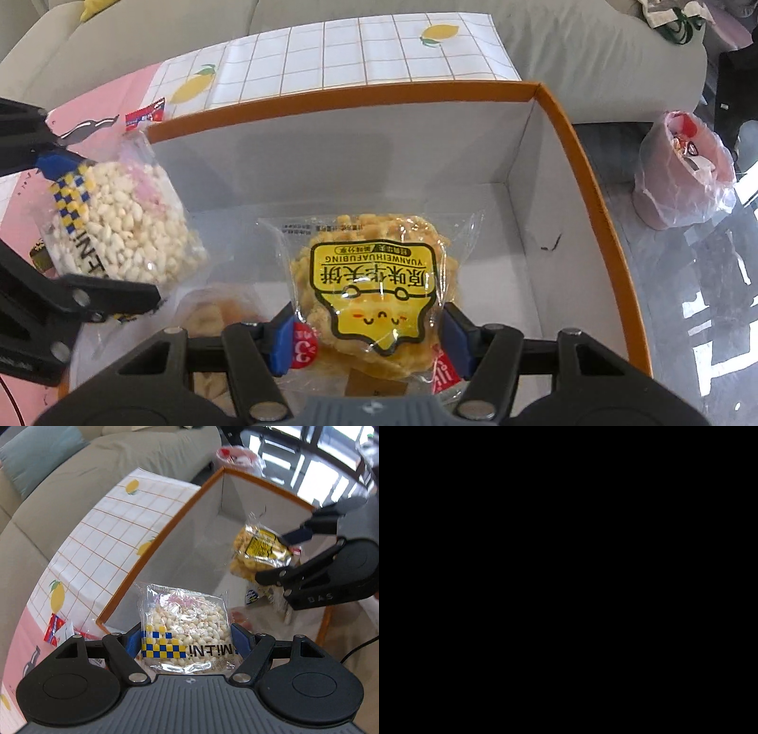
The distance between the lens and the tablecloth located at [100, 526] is 37.1 cm.
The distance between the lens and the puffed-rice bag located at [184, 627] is 13.1 cm.
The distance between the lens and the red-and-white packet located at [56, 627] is 27.0 cm.
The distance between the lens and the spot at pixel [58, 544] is 38.3 cm.
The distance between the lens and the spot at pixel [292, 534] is 18.6 cm.
